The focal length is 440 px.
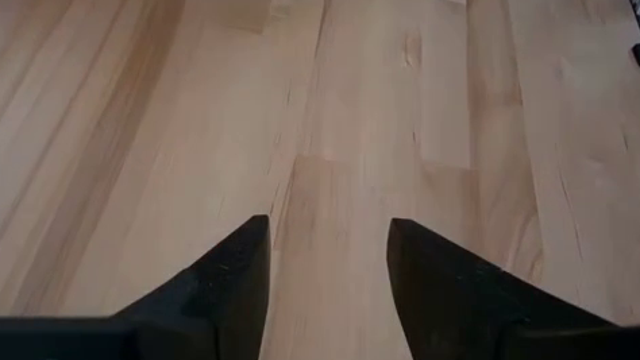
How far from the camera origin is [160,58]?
0.324 m

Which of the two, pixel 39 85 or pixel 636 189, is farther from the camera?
pixel 636 189

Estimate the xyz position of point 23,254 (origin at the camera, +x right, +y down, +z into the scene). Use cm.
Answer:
(-17.1, 4.3, 24.3)

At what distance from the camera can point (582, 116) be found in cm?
39.7

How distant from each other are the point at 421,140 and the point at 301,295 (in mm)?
155

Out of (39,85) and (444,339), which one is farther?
(39,85)

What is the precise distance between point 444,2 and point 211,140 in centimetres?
27.9

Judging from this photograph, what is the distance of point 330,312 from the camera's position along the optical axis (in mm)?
269

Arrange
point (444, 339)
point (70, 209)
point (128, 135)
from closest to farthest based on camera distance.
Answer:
point (444, 339) < point (70, 209) < point (128, 135)

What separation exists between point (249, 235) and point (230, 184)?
0.668 feet

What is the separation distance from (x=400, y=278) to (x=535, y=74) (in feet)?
1.238

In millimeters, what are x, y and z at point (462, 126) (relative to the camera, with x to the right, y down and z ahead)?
(115, -44, 361)

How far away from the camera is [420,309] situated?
3.49 inches

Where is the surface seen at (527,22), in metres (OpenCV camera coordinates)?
(0.208, -0.159, 0.442)

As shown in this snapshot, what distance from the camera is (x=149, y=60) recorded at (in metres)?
0.321

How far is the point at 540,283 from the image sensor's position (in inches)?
12.27

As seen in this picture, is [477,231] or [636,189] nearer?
[477,231]

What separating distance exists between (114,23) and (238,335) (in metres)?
0.333

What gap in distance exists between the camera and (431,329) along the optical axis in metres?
0.084

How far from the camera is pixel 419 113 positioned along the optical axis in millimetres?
356

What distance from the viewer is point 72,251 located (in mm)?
250

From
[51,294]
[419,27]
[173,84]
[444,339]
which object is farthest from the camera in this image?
[419,27]
